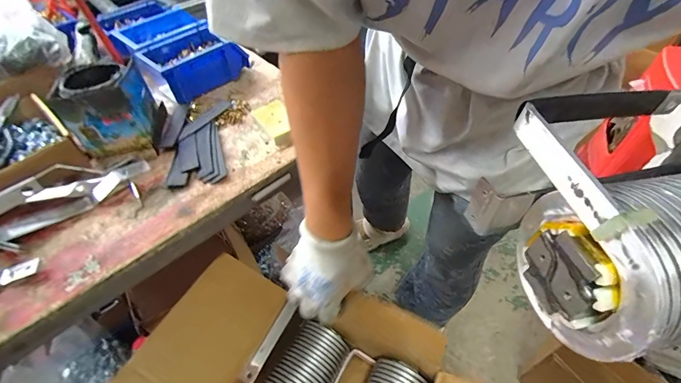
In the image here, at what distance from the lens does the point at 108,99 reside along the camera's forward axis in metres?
0.45

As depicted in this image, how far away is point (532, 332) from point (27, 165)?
1253mm

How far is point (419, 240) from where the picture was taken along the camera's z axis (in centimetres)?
128.6

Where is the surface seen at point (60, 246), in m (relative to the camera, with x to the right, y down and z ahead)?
(-0.334, 0.065, 0.408)

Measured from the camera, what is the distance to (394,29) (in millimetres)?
329

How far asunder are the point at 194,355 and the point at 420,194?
1044 millimetres

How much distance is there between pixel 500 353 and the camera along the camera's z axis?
101.4cm

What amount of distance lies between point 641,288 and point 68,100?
0.59 m

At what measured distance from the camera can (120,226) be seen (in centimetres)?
42.2

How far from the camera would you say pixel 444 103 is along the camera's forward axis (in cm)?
43.8

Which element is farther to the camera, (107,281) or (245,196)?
(245,196)

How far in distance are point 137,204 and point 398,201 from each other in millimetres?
700

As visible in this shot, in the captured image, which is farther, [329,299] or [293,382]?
[293,382]

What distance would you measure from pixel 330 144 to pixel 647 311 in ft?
0.93

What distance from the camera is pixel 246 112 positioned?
0.57 metres

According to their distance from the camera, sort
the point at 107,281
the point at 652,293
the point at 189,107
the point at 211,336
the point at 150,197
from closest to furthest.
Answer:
the point at 652,293, the point at 107,281, the point at 150,197, the point at 211,336, the point at 189,107

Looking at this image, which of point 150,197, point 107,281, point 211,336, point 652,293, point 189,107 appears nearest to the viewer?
point 652,293

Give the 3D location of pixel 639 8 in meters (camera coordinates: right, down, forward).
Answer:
(0.216, -0.132, 0.247)

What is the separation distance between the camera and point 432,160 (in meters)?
0.53

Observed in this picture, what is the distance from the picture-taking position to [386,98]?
56.7 centimetres

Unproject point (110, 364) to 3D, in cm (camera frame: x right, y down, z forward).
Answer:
(-48.2, 36.1, 71.4)

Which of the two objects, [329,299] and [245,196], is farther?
[245,196]

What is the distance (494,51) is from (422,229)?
105.0 cm
